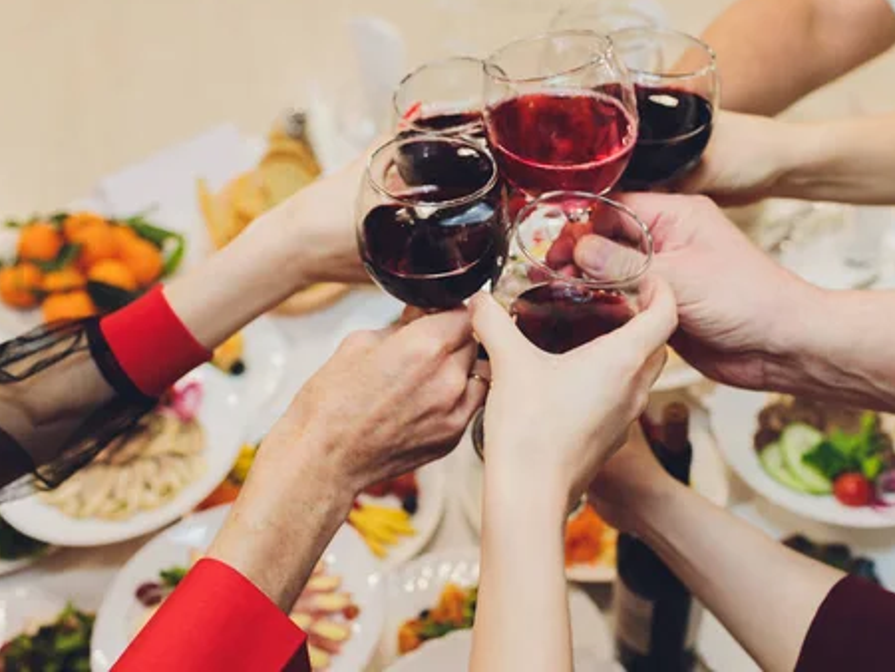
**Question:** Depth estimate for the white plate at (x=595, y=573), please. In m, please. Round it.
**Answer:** 1.4 m

